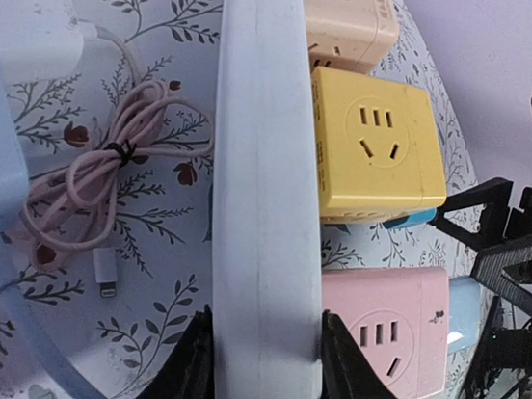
which side of the image does the socket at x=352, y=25 need to move toward to line up with the gripper?
Options: left | right
-> left
Looking at the picture, would you say the socket is left or right of the long white strip?
Options: right | left
-> right
Relative to the photo, should the long white strip be pushed down or up so it arrives at the socket?
Options: up | down
-> up
If the robot picked up the long white strip and carried it to the socket, would that object end up farther from the camera or closer to it than where it started?
Options: closer | farther
-> farther
